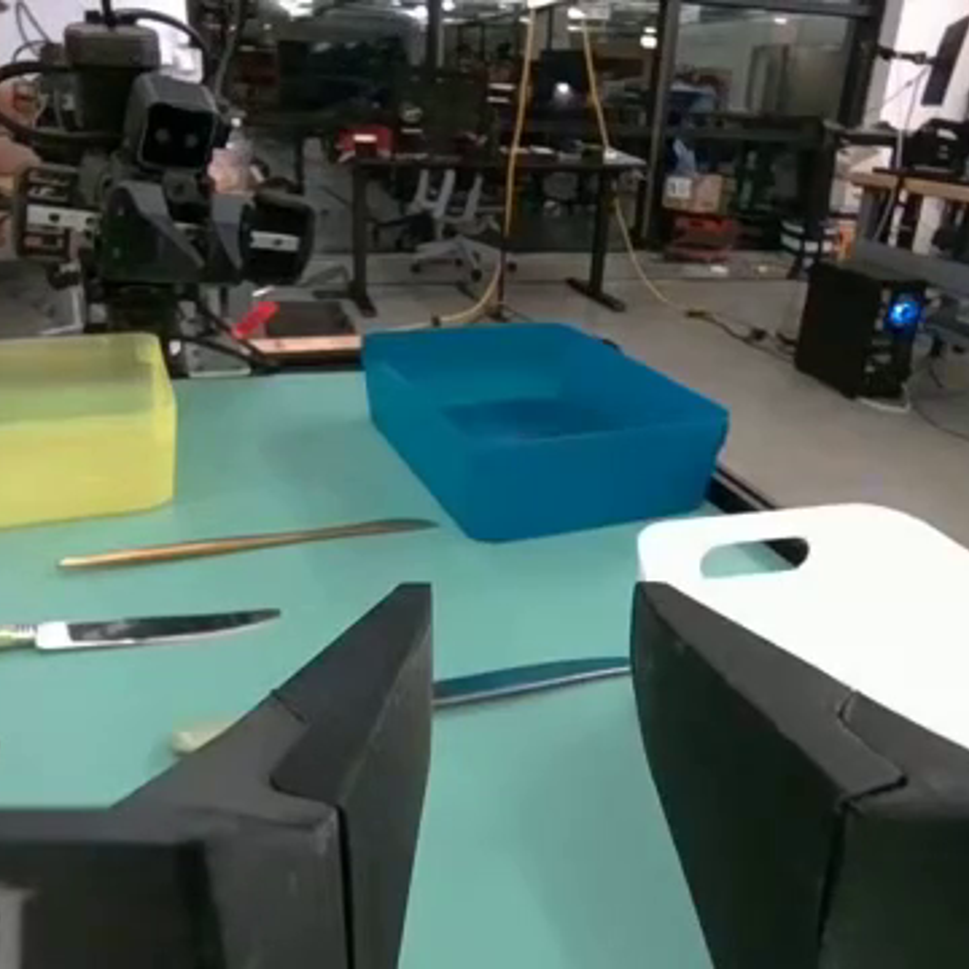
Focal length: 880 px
Hit the blade near (165, 628) sideways toward the farthest side edge of the frame. Which way is that, left or right?
right

Leave the rightmost of the two items and take the other. Which one gets taken, the blade near (165, 628) or the pale-handled knife near (483, 687)?
the blade

